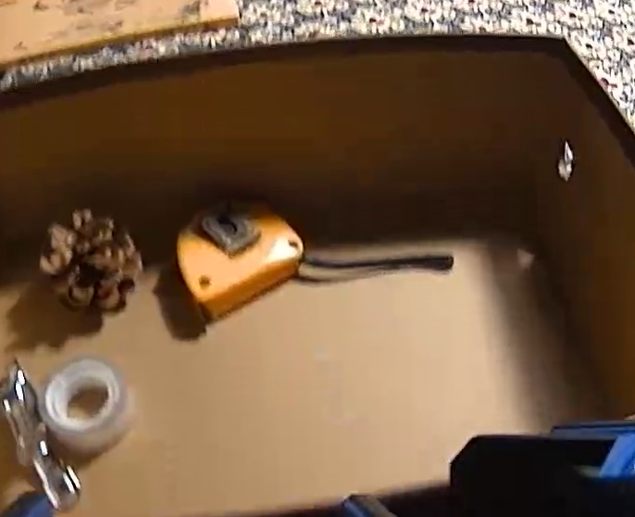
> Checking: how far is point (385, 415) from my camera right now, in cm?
approx. 30.9 centimetres
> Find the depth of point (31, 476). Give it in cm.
approx. 28.6 centimetres
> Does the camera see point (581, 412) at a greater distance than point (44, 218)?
no
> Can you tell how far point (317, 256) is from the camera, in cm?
approx. 37.0 centimetres
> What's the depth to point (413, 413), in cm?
approx. 31.0 centimetres
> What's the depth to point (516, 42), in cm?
approx. 32.5 centimetres
